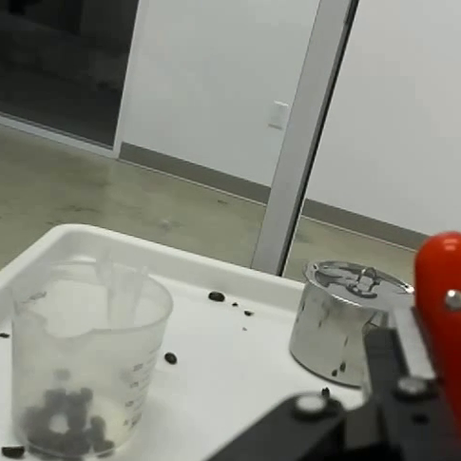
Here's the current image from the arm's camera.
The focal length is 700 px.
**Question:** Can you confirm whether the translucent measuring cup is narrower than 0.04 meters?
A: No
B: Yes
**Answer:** A: No

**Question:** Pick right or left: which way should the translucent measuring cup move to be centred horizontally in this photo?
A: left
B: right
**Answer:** B: right

